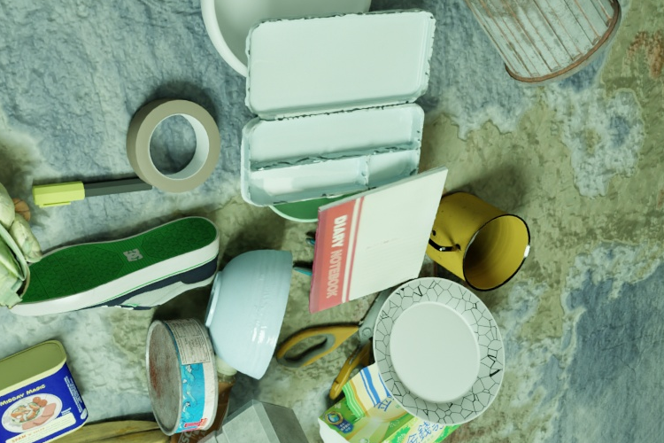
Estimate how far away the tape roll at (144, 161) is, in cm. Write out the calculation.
Opposite edges: (126, 145), (220, 145)
Actual span ≈ 9.7 cm
Span in pixels = 220 - 126 = 94 px
Focal length ≈ 810 px
Distance from the camera = focal length * actual span / span in pixels = 810 * 9.7 / 94 = 83.6 cm
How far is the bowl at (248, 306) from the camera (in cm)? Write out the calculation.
Opposite edges: (267, 249), (237, 371)
Actual span ≈ 14.1 cm
Span in pixels = sqrt((267 - 237)^2 + (371 - 249)^2) = 126 px
Distance from the camera = focal length * actual span / span in pixels = 810 * 14.1 / 126 = 90.6 cm
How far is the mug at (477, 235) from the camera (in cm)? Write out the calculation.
Opposite edges: (434, 220), (523, 263)
Actual span ≈ 12.3 cm
Span in pixels = sqrt((523 - 434)^2 + (263 - 220)^2) = 99 px
Distance from the camera = focal length * actual span / span in pixels = 810 * 12.3 / 99 = 100.6 cm
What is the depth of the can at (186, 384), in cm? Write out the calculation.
Opposite edges: (175, 319), (188, 431)
Actual span ≈ 12.8 cm
Span in pixels = sqrt((188 - 175)^2 + (431 - 319)^2) = 113 px
Distance from the camera = focal length * actual span / span in pixels = 810 * 12.8 / 113 = 91.8 cm
